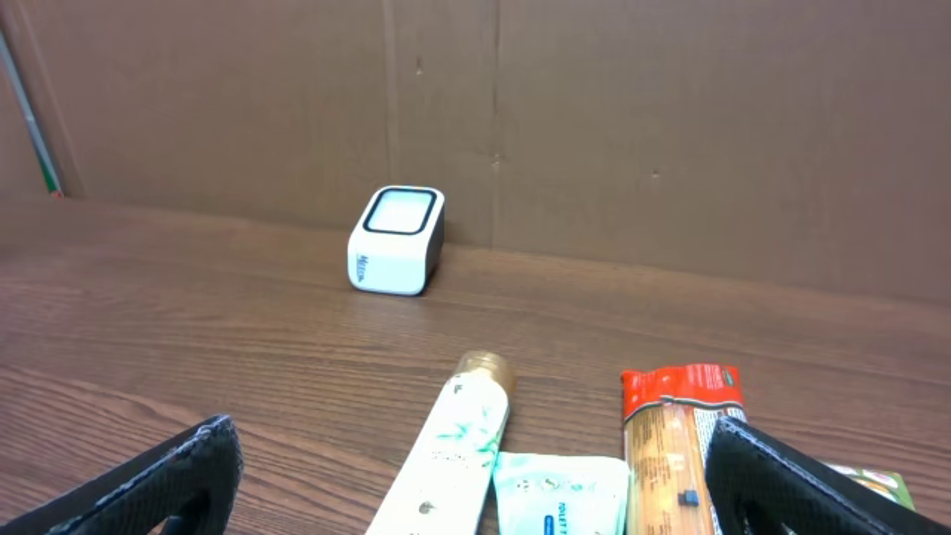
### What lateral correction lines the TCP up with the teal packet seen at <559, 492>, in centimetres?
4.9 cm to the right

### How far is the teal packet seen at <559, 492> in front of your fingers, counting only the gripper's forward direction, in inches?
4.8 in

